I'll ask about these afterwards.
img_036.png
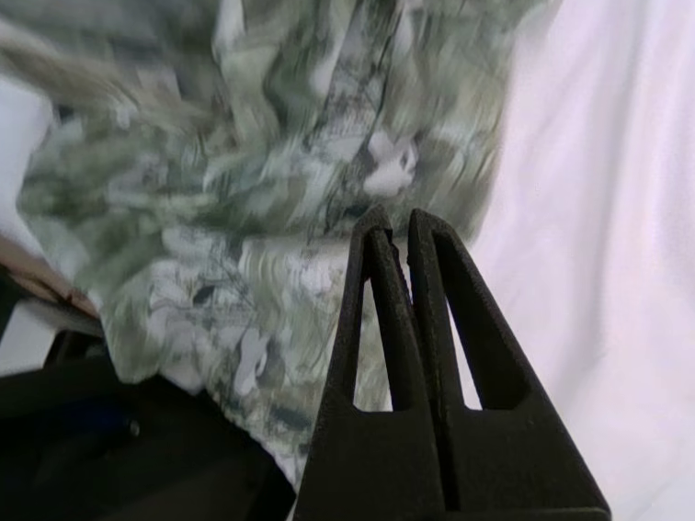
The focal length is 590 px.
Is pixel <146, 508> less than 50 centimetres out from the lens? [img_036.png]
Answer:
Yes
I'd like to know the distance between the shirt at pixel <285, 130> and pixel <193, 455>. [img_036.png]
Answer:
22.0 centimetres
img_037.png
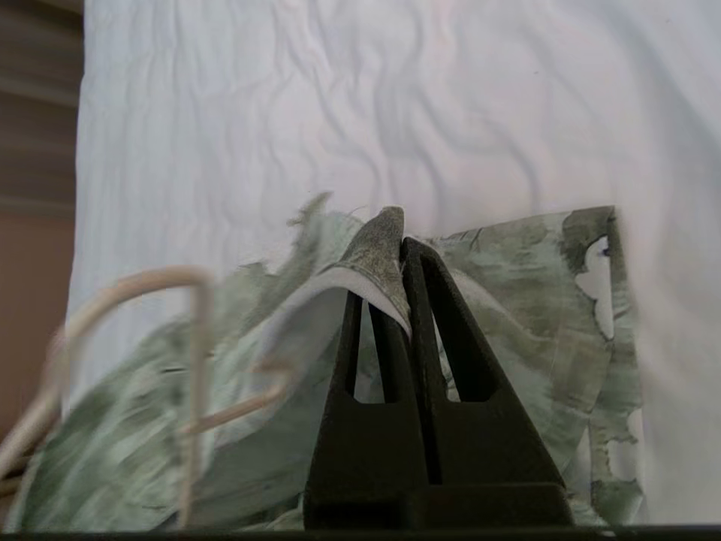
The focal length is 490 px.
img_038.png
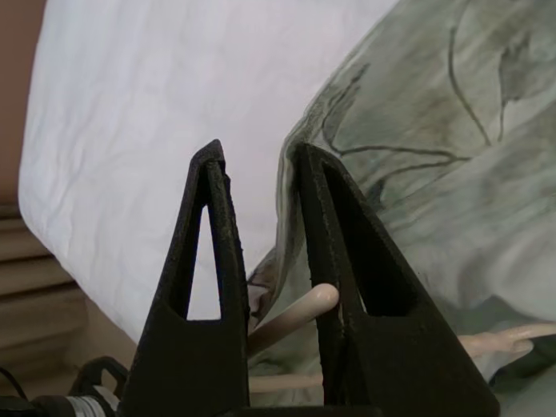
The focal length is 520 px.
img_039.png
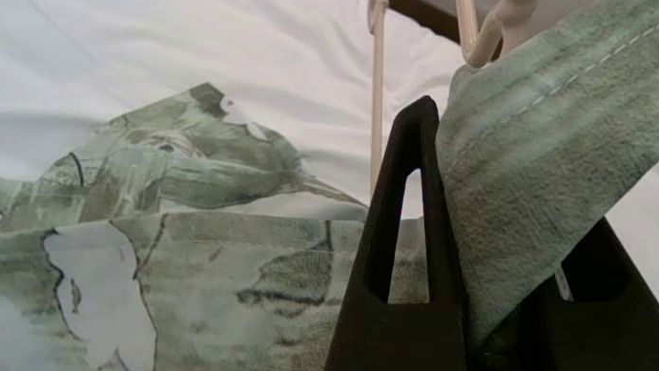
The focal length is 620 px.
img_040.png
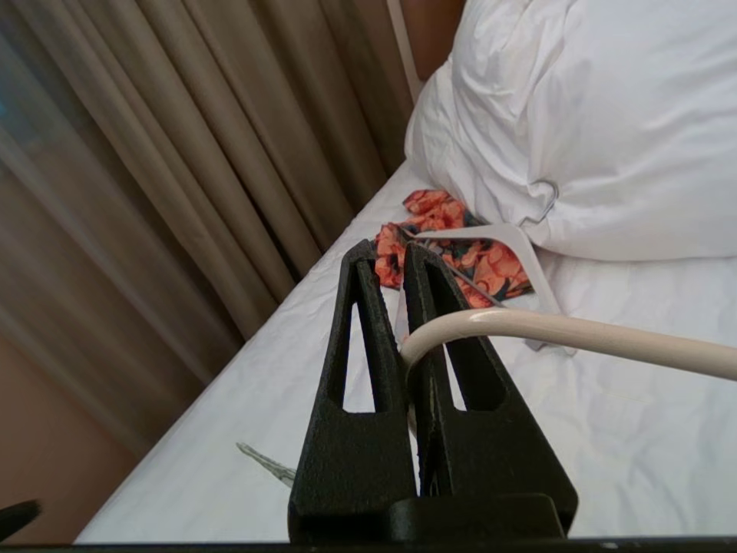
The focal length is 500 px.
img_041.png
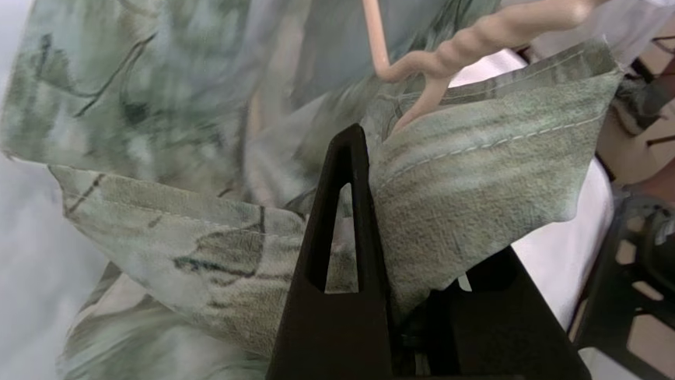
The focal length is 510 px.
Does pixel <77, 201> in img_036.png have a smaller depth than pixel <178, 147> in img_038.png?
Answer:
Yes
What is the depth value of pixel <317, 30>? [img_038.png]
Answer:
42.5 centimetres
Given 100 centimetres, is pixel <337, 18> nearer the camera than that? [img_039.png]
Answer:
Yes
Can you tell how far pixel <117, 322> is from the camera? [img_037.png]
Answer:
64.3 centimetres
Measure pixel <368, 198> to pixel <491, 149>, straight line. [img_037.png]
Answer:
10.1 centimetres
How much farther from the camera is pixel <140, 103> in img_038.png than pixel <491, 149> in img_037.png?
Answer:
28.1 centimetres
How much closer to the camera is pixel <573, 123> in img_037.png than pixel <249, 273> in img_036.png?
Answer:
8.9 centimetres
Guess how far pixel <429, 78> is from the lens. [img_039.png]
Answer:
51.1 centimetres
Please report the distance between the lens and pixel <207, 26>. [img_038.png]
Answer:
50.5 centimetres
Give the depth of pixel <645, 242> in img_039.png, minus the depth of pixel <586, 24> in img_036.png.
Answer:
18.6 centimetres
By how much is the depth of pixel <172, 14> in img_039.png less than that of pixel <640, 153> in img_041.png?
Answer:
117.0 centimetres
